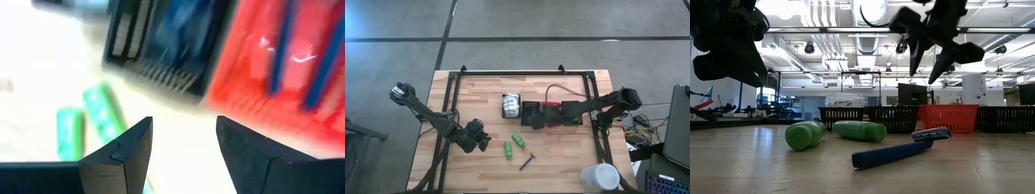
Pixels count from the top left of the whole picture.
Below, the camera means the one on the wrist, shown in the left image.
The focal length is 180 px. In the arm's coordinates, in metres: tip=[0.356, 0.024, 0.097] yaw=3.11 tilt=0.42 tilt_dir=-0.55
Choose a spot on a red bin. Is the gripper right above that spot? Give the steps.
Red bin: at (280, 59)
Where the gripper would land: (213, 99)
Gap right in the picture ≈ 0.064 m
Gap up in the picture ≈ 0.045 m
Picture right, in the arm's axes = (cos(yaw), sin(yaw)) = (cos(3.11), sin(3.11)) = (-1.000, 0.032)
Picture up, in the arm's axes = (-sin(yaw), cos(yaw)) = (-0.032, -1.000)
Move = gap right × picture right + gap up × picture up = 0.064 × (-1.000, 0.032) + 0.045 × (-0.032, -1.000) = (-0.065, -0.043) m
Target = tip + move = (0.356, 0.024) + (-0.065, -0.043) = (0.291, -0.019) m
Length of the move = √((-0.065)² + (-0.043)²) = 0.078 m
Lined up (within 0.02 m)? 0.078 ≥ 0.02, so no
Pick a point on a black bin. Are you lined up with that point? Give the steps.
Black bin: at (161, 43)
Where the gripper would land: (213, 99)
Gap right in the picture ≈ -0.059 m
Gap up in the picture ≈ 0.063 m
Picture right, in the arm's axes = (cos(yaw), sin(yaw)) = (cos(3.11), sin(3.11)) = (-1.000, 0.032)
Picture up, in the arm's axes = (-sin(yaw), cos(yaw)) = (-0.032, -1.000)
Move = gap right × picture right + gap up × picture up = -0.059 × (-1.000, 0.032) + 0.063 × (-0.032, -1.000) = (0.057, -0.065) m
Target = tip + move = (0.356, 0.024) + (0.057, -0.065) = (0.413, -0.041) m
Length of the move = √(0.057² + (-0.065)²) = 0.086 m
Lined up (within 0.02 m)? 0.086 ≥ 0.02, so no
